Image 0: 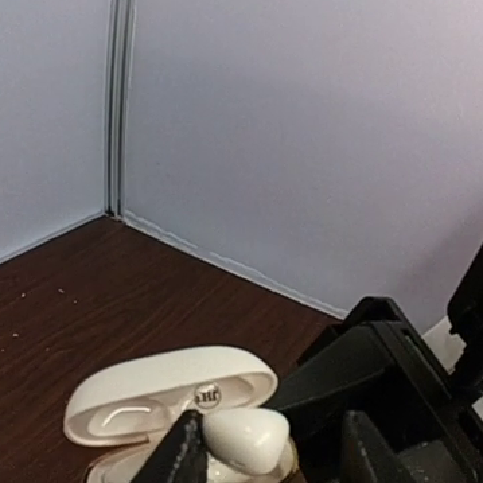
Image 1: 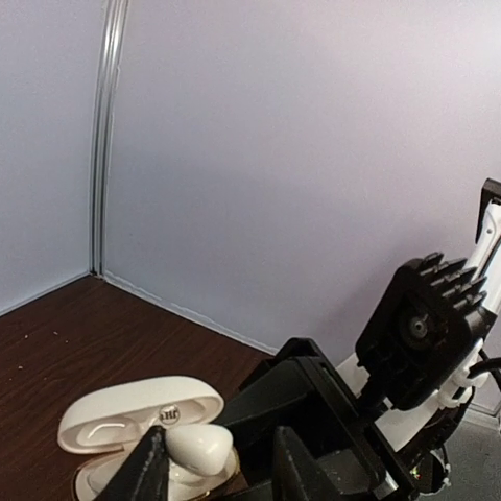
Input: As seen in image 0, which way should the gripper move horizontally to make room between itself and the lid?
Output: right
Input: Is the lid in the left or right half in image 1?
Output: left
